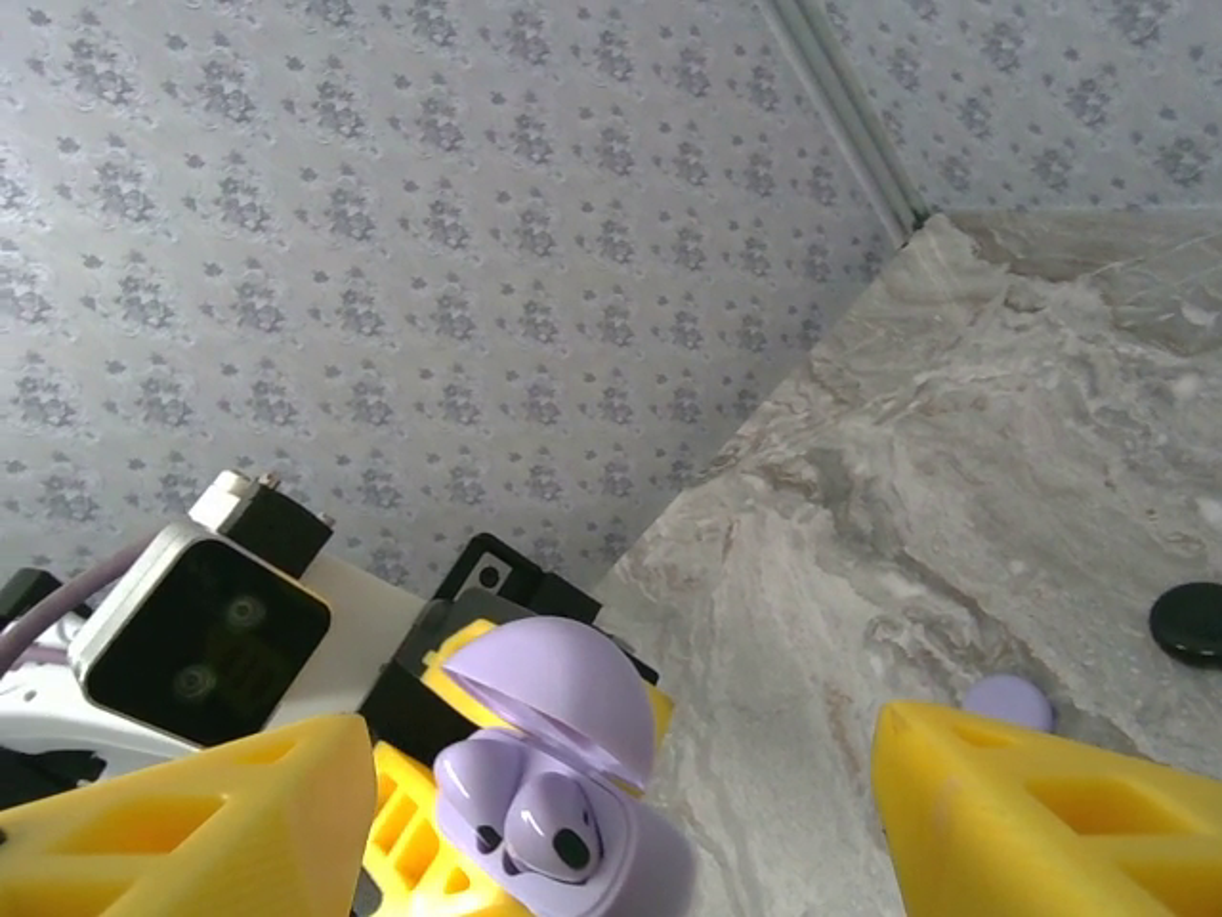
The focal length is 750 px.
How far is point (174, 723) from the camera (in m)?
0.162
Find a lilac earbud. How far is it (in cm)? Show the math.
Pixel: (554, 841)
Opposite edges: (509, 817), (598, 835)
Size in the image = √((598 − 509)² + (835 − 817)²) = 91 px
Real size ≈ 1.2 cm
Distance from the camera = focal length × real size / size in the image = 750 × 1.2 / 91 = 9.9 cm
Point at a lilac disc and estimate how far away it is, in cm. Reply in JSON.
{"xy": [1007, 698], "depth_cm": 43.4}
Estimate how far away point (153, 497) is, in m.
0.667
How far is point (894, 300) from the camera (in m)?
0.782
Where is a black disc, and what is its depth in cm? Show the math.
Pixel: (1186, 616)
Opposite edges: (1185, 585), (1185, 661)
Size in the image = 661 − 585 = 76 px
Real size ≈ 4.3 cm
Distance from the camera = focal length × real size / size in the image = 750 × 4.3 / 76 = 42.4 cm
